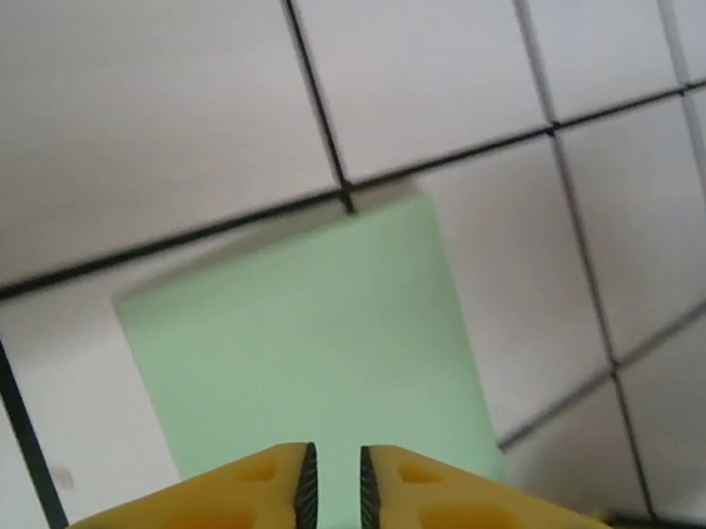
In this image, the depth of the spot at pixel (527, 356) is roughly 213 millimeters.
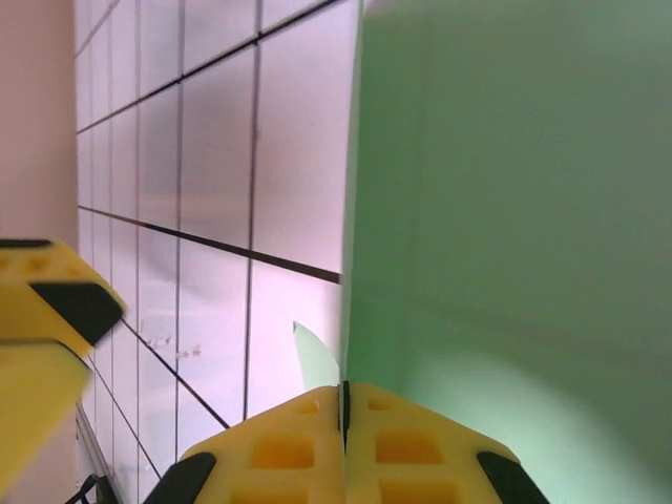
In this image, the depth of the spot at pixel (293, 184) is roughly 172 millimeters.
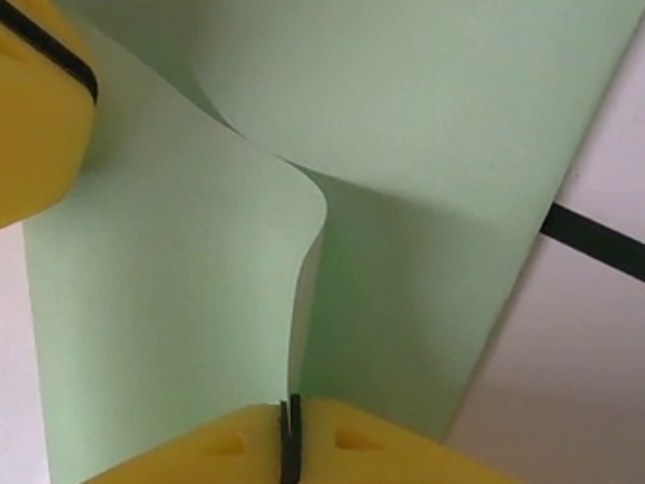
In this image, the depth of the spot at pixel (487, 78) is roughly 98 millimeters.
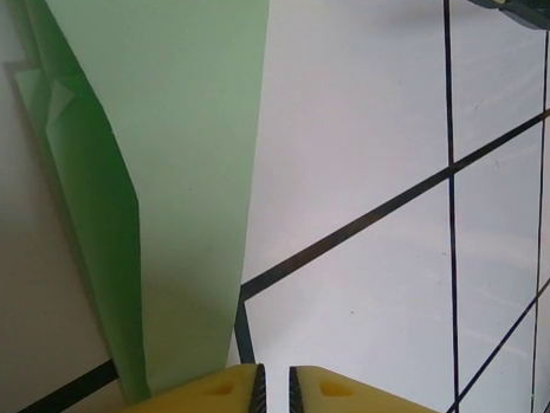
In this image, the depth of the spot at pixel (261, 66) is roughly 94 millimeters.
